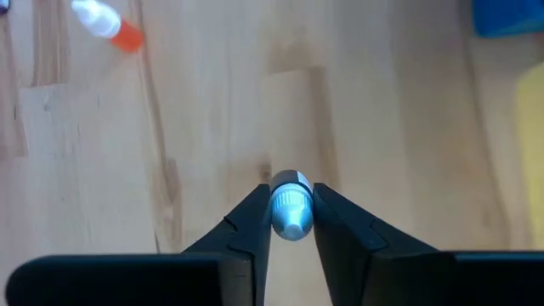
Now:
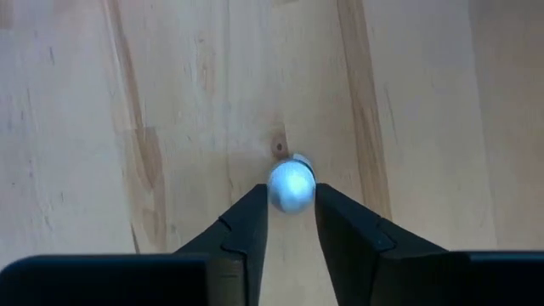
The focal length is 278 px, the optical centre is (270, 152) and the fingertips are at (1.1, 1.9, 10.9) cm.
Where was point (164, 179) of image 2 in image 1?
[181, 196]
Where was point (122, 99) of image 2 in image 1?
[151, 139]
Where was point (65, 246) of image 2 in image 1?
[101, 247]
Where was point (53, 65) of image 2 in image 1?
[99, 108]
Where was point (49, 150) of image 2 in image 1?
[92, 174]
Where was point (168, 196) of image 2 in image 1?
[184, 209]
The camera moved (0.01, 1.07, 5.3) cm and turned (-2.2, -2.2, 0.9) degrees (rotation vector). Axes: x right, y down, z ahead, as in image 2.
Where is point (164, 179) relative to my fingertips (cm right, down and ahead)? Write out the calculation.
Match in image 1: (181, 196)
Lens distortion: small
Without the rotation = (181, 196) rotated by (2.2, 2.2, -0.9) degrees = (194, 186)
Parallax in x = 194 - 164 = 30 px
Pixels from centre = 194 - 270 = -76 px
Depth = (focal length * move right - pixels from centre * move ahead) / parallax = (278 * 0.01 - (-76) * 5.3) / 30 = (2.78 - (-402.8)) / 30 = 405.58 / 30 = 13.5 cm
Right of the camera = (x - centre x) * depth / focal length = (164 - 270) * 13.5 / 278 = -5.1 cm
Down from the camera = (y - centre y) * depth / focal length = (179 - 152) * 13.5 / 278 = 1.3 cm
Offset = (right, down, depth) - fingertips = (-5.1, 1.3, 13.5) - (1.1, 1.9, 10.9) = (-6.2, -0.6, 2.6) cm
Is that point where the fingertips would close? no
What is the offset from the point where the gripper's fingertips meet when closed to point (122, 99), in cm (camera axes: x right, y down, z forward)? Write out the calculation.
Match in image 1: (151, 139)
Lens distortion: small
Without the rotation = (151, 139) rotated by (2.2, 2.2, -0.9) degrees = (163, 130)
Parallax in x = 163 - 122 = 41 px
Pixels from centre = 163 - 270 = -107 px
Depth = (focal length * move right - pixels from centre * move ahead) / parallax = (278 * 0.01 - (-107) * 5.3) / 41 = (2.78 - (-567.1)) / 41 = 569.88 / 41 = 13.9 cm
Right of the camera = (x - centre x) * depth / focal length = (122 - 270) * 13.9 / 278 = -7.4 cm
Down from the camera = (y - centre y) * depth / focal length = (99 - 152) * 13.9 / 278 = -2.7 cm
Offset = (right, down, depth) - fingertips = (-7.4, -2.7, 13.9) - (1.1, 1.9, 10.9) = (-8.5, -4.6, 3.0) cm
Is that point where the fingertips would close? no
